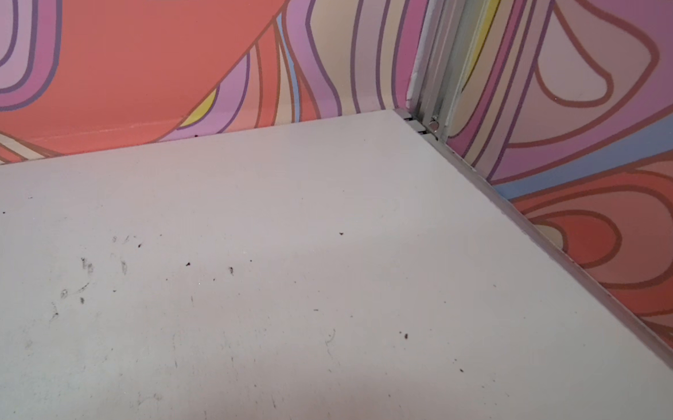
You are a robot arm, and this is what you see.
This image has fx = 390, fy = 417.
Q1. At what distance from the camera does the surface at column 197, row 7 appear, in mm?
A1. 350 millimetres

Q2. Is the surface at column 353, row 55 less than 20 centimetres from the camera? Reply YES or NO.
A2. NO

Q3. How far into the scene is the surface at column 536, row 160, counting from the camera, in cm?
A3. 38.5 centimetres

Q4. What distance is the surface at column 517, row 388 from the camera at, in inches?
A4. 8.3 inches

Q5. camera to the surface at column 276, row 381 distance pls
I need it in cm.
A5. 19.1 centimetres

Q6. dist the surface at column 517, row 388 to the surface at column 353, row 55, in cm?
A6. 32.4 centimetres

